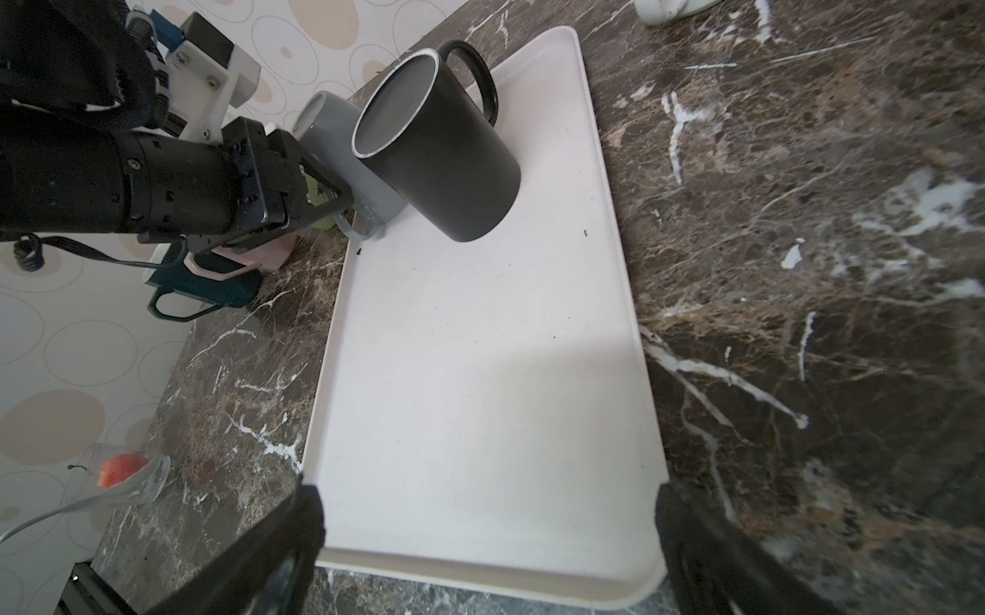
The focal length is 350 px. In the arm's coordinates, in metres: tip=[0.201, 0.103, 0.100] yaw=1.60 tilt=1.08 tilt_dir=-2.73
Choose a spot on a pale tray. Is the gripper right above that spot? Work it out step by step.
Pale tray: at (480, 373)
Spot straight below the gripper: (599, 500)
Error right in the picture ≈ -0.068 m
Error up in the picture ≈ 0.069 m
Picture right, in the arm's axes = (cos(yaw), sin(yaw)) = (cos(1.60), sin(1.60)) = (-0.029, 1.000)
Picture up, in the arm's axes = (-sin(yaw), cos(yaw)) = (-1.000, -0.029)
Move = error right × picture right + error up × picture up = -0.068 × (-0.029, 1.000) + 0.069 × (-1.000, -0.029) = (-0.067, -0.070) m
Target = tip + move = (0.201, 0.103) + (-0.067, -0.070) = (0.134, 0.033) m
Length of the move = √((-0.067)² + (-0.070)²) = 0.097 m
Lined up (within 0.02 m)? 0.097 ≥ 0.02, so no
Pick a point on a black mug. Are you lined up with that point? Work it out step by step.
Black mug: at (448, 154)
Spot straight below the gripper: (599, 500)
Error right in the picture ≈ -0.046 m
Error up in the picture ≈ 0.181 m
Picture right, in the arm's axes = (cos(yaw), sin(yaw)) = (cos(1.60), sin(1.60)) = (-0.029, 1.000)
Picture up, in the arm's axes = (-sin(yaw), cos(yaw)) = (-1.000, -0.029)
Move = error right × picture right + error up × picture up = -0.046 × (-0.029, 1.000) + 0.181 × (-1.000, -0.029) = (-0.180, -0.051) m
Target = tip + move = (0.201, 0.103) + (-0.180, -0.051) = (0.021, 0.052) m
Length of the move = √((-0.180)² + (-0.051)²) = 0.187 m
Lined up (within 0.02 m)? 0.187 ≥ 0.02, so no
